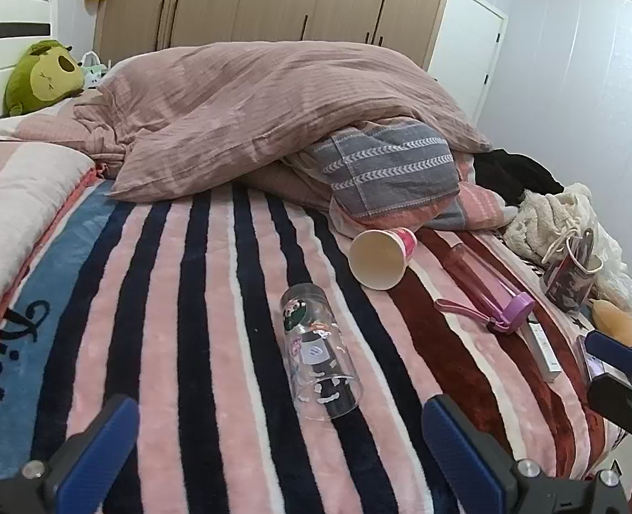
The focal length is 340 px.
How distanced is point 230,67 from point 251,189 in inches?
11.30

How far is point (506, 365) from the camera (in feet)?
1.296

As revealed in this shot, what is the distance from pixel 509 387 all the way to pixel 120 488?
0.438 metres

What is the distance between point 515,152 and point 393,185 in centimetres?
271.7

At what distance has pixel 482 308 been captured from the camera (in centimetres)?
48.5

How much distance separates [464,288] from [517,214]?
1.681 ft

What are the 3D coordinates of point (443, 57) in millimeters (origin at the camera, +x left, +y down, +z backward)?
(-1197, -1840, -2547)

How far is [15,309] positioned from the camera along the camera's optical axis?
25.7cm

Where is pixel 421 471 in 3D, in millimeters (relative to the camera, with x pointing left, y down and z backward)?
(-103, 192, -256)

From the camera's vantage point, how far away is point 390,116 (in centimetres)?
61.5

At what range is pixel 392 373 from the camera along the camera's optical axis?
34.6 centimetres

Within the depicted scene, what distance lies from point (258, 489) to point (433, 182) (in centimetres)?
53.1

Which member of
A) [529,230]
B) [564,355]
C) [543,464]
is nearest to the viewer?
[543,464]

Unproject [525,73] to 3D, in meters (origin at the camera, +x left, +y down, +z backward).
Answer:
(-1.913, -1.707, -2.286)

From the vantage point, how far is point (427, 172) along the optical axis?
0.560m

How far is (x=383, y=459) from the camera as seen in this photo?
0.856ft

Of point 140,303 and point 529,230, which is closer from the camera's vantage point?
point 140,303

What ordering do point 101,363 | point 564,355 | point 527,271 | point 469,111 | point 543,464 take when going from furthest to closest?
1. point 469,111
2. point 527,271
3. point 564,355
4. point 543,464
5. point 101,363

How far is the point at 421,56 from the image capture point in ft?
6.608

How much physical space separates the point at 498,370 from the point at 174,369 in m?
0.391

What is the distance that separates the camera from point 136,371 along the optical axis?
0.261 m

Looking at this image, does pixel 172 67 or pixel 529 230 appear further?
pixel 529 230

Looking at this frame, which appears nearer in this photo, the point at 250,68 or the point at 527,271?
the point at 250,68
